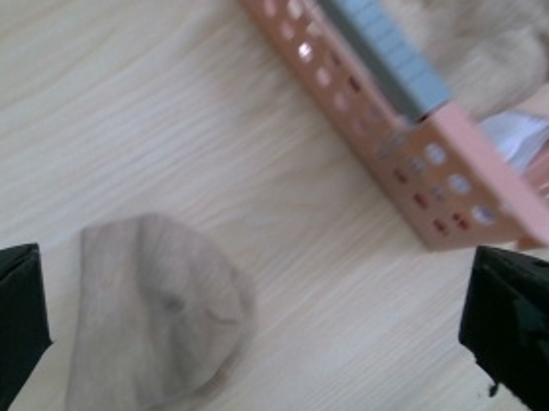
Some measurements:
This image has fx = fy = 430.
Pushing the pink perforated basket at (467,201) from its right side in the image, would it travel toward the middle or the edge of the photo?
Options: the middle | the edge
the middle
Suppose the image were accidentally flipped left-to-right. On which side of centre would the pink perforated basket at (467,201) then be, left or right?
Options: right | left
left
